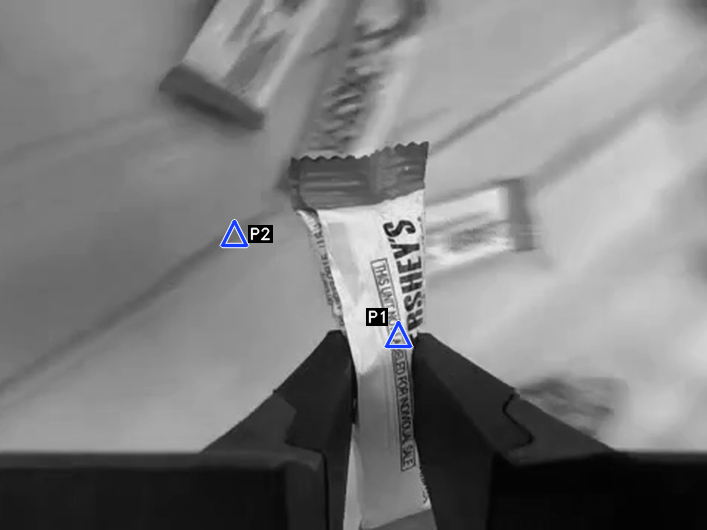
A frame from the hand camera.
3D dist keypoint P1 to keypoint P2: 4 inches
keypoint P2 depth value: 7 inches
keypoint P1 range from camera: 4 inches
